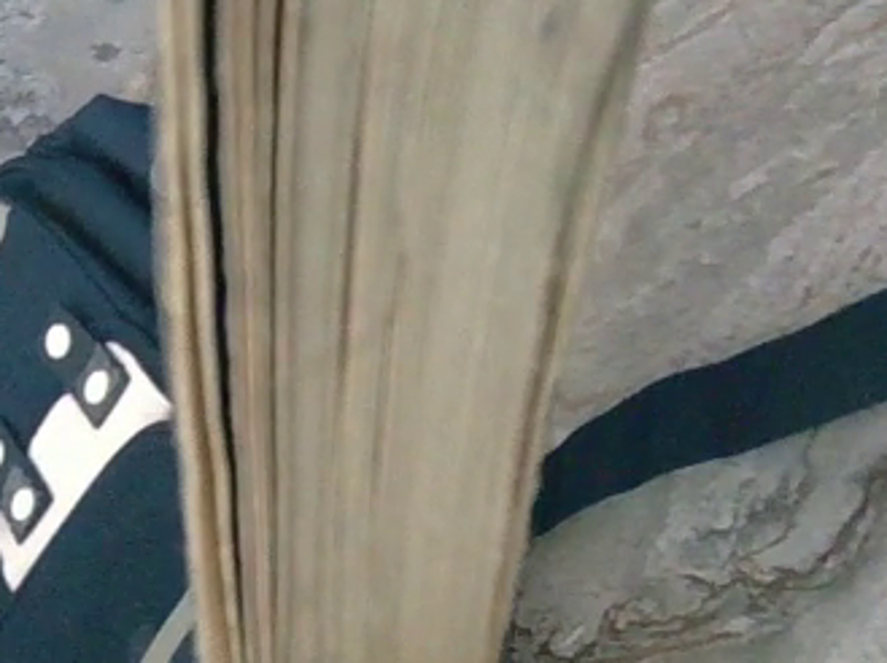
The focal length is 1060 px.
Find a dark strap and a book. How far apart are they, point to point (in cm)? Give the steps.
Dark strap: at (864, 357), depth ≈ 23.8 cm
Book: at (403, 25), depth ≈ 4.6 cm
Offset across the image ≈ 11.6 cm
Depth offset = 23.8 - 4.6 = 19.2 cm
Distance = √(offset across the image² + depth offset²) = √(11.6² + 19.2²) = 22.4 cm
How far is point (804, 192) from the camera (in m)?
0.256
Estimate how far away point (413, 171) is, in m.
0.048
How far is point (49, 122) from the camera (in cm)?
54.2
